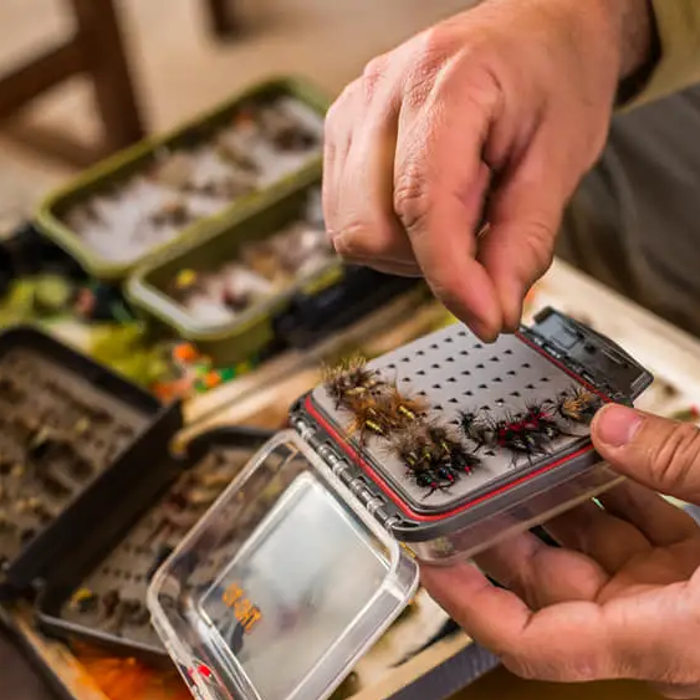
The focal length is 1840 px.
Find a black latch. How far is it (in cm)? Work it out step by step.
Position in the image: (591, 353)
Endpoints: (535, 317), (644, 388)
Span in pixels = sqrt((644 - 535)**2 + (388 - 317)**2) = 130 px
Real span ~ 3.8 cm
Distance from the camera = focal length * real span / span in pixels = 1840 * 3.8 / 130 = 53.8 cm
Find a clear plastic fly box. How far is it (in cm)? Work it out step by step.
Position in the image: (379, 511)
Endpoints: (182, 668), (592, 332)
Span in pixels = sqrt((592 - 182)**2 + (668 - 332)**2) = 530 px
Real span ~ 14.9 cm
Distance from the camera = focal length * real span / span in pixels = 1840 * 14.9 / 530 = 51.7 cm
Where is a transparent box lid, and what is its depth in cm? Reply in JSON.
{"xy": [279, 596], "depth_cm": 52.6}
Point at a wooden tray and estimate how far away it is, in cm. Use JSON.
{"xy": [449, 654], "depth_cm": 53.7}
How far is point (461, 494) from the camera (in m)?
0.487
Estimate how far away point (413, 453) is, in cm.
50.0
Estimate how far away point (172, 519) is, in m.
0.585
